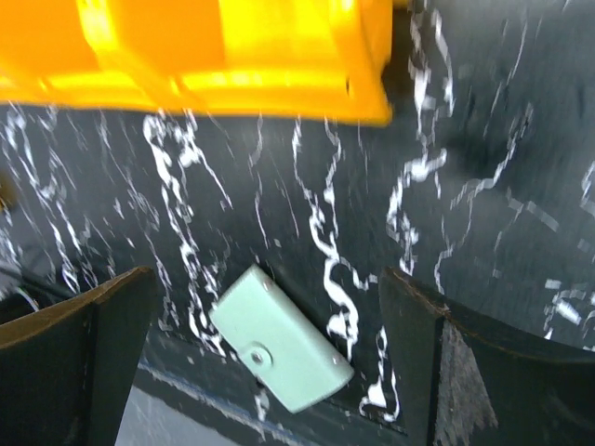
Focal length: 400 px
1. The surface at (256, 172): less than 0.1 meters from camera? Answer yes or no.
no
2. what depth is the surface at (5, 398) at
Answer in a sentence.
From the lens, the surface at (5, 398) is about 0.07 meters away.
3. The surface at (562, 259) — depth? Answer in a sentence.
The surface at (562, 259) appears at a camera distance of 0.20 meters.
